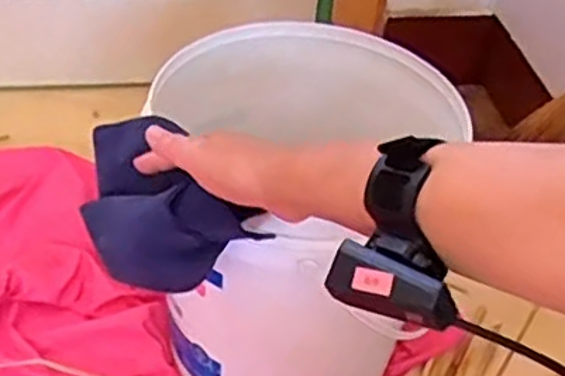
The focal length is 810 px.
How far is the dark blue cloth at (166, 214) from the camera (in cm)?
61.4
